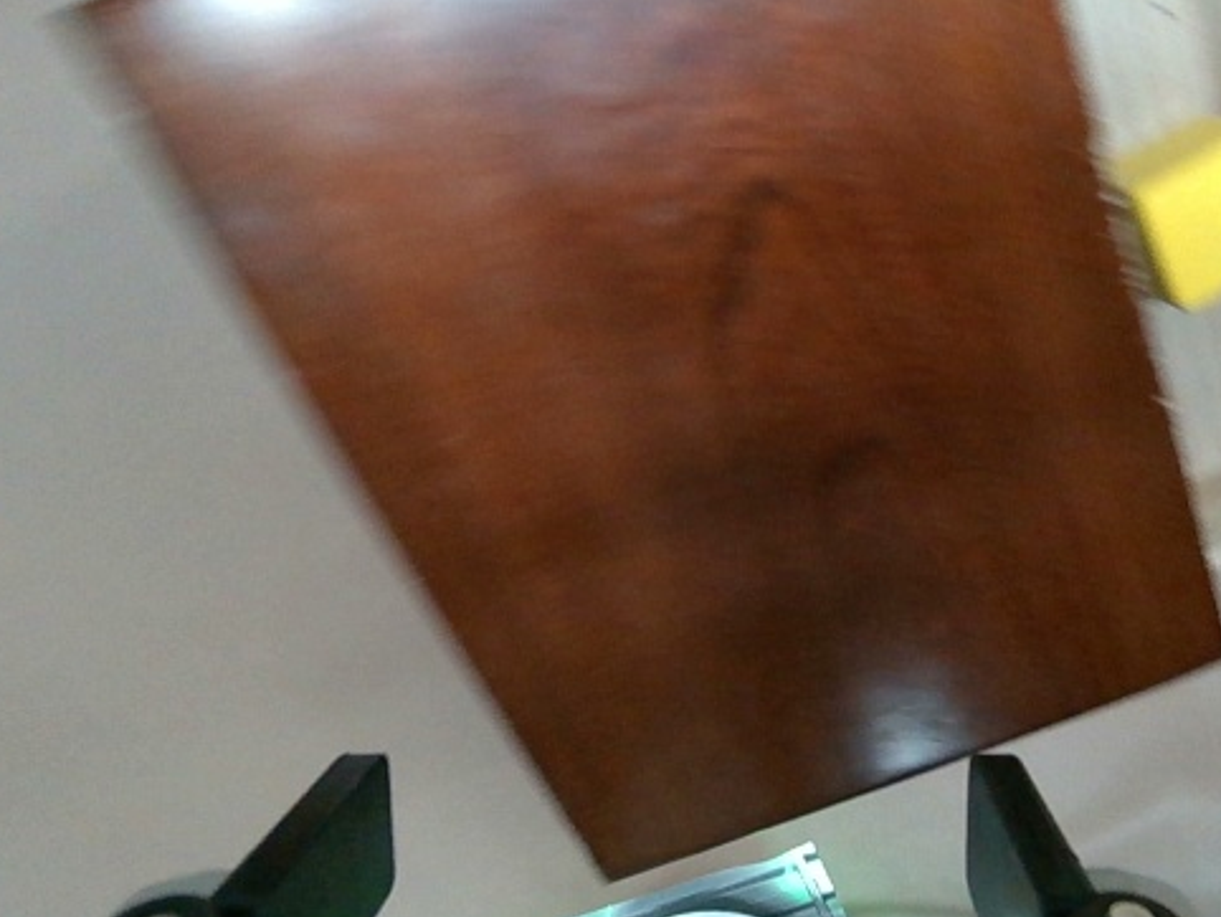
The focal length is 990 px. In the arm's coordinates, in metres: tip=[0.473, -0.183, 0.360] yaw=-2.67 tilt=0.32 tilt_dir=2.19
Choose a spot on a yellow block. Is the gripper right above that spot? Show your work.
Yellow block: at (1209, 188)
Spot straight below the gripper: (682, 405)
Gap right in the picture ≈ 0.193 m
Gap up in the picture ≈ 0.052 m
Picture right, in the arm's axes = (cos(yaw), sin(yaw)) = (cos(-2.67), sin(-2.67)) = (-0.891, -0.454)
Picture up, in the arm's axes = (-sin(yaw), cos(yaw)) = (0.454, -0.891)
Move = gap right * picture right + gap up * picture up = 0.193 * (-0.891, -0.454) + 0.052 * (0.454, -0.891) = (-0.148, -0.134) m
Target = tip + move = (0.473, -0.183) + (-0.148, -0.134) = (0.325, -0.317) m
Length of the move = sqrt((-0.148)^2 + (-0.134)^2) = 0.200 m
Lined up (within 0.02 m)? 0.200 >= 0.02, so no
